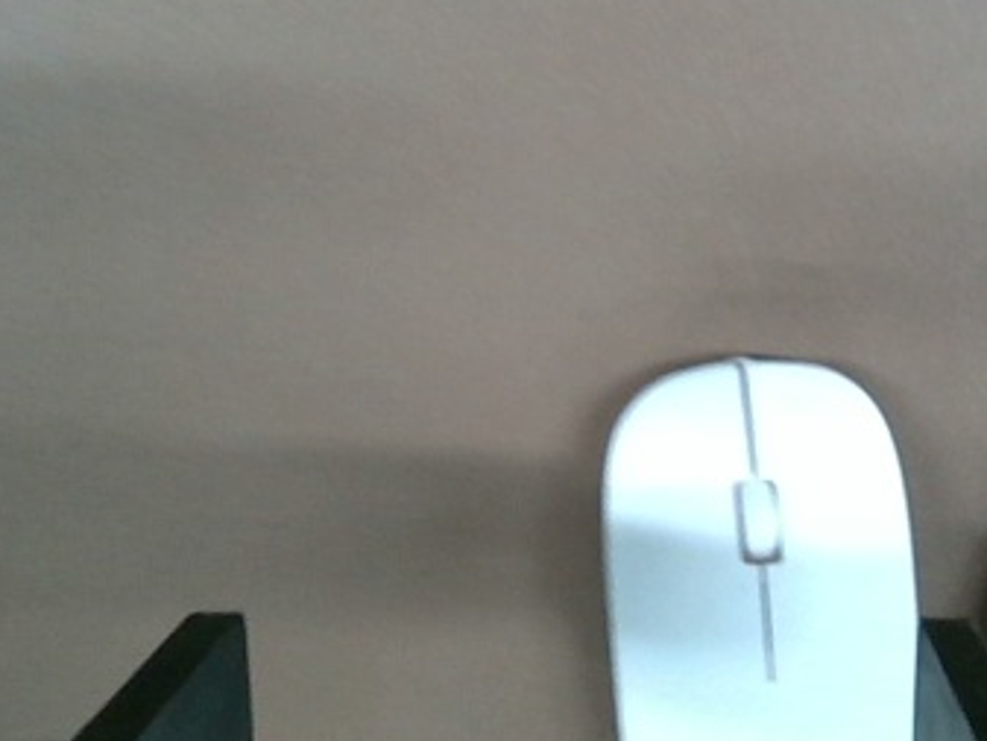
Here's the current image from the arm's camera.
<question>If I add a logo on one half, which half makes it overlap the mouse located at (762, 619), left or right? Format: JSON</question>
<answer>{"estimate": "right"}</answer>
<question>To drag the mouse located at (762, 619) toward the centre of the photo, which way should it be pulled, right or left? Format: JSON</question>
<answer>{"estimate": "left"}</answer>
